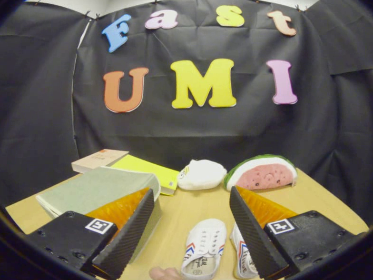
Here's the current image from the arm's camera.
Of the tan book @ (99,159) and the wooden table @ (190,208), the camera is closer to the wooden table.
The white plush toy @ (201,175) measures 18.0 cm across.
